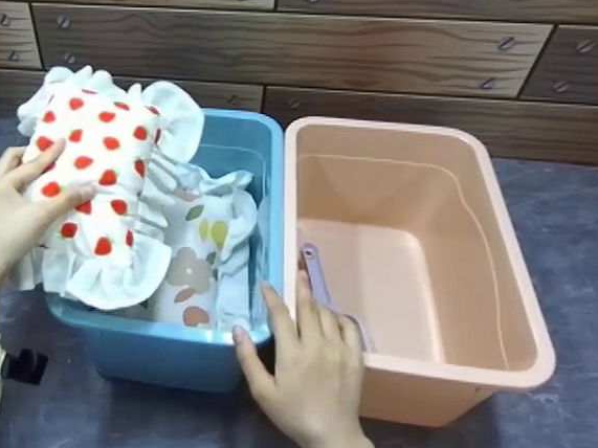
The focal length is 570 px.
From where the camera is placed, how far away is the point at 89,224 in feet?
1.608

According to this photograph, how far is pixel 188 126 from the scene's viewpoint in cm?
59.3

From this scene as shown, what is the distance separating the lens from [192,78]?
857 mm

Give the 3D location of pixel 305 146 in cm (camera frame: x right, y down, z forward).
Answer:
(0.7, -10.0, 75.3)

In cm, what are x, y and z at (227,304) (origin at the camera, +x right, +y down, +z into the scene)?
(-8.7, 9.8, 70.9)

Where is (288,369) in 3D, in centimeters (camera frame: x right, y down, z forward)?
(-1.2, 12.1, 50.9)

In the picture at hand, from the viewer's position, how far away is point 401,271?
2.706 feet

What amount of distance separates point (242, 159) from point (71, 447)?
41.3 centimetres

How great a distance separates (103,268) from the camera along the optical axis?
19.30 inches

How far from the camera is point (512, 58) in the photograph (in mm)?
859

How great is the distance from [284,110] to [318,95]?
5.5 cm

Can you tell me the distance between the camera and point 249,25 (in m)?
0.795

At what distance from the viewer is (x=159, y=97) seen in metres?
0.596

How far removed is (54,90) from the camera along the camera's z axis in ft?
1.752
